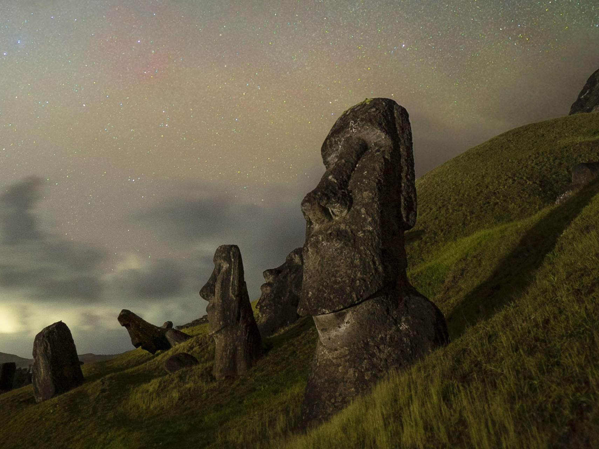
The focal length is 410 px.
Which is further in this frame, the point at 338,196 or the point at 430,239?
the point at 430,239

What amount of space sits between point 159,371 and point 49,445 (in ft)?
21.5

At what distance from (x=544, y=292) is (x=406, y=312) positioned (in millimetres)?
2325

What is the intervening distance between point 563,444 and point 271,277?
25152 millimetres

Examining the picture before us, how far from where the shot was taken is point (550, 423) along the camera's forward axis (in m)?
3.13

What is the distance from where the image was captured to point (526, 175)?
32830 millimetres

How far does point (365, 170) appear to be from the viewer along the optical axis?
26.6 feet

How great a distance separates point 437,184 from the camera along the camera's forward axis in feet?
139

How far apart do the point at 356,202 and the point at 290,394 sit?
17.7ft

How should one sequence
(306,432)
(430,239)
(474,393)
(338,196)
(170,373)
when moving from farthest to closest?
1. (430,239)
2. (170,373)
3. (338,196)
4. (306,432)
5. (474,393)

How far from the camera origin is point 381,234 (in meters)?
7.49

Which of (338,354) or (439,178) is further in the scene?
(439,178)

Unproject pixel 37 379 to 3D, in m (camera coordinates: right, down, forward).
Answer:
(-10.80, 6.40, 17.78)

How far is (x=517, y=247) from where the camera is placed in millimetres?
14000

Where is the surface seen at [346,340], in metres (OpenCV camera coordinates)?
(0.86, 2.09, 7.34)

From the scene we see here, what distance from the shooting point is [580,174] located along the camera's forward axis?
2282 cm

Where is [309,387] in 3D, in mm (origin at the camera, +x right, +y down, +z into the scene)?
(205, 3027, 7638)

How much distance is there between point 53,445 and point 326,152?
418 inches

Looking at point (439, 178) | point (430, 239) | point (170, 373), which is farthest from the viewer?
point (439, 178)

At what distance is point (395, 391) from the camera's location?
5335mm

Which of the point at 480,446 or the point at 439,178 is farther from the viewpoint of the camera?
the point at 439,178

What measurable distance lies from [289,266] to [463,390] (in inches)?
930

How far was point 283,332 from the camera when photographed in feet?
66.5
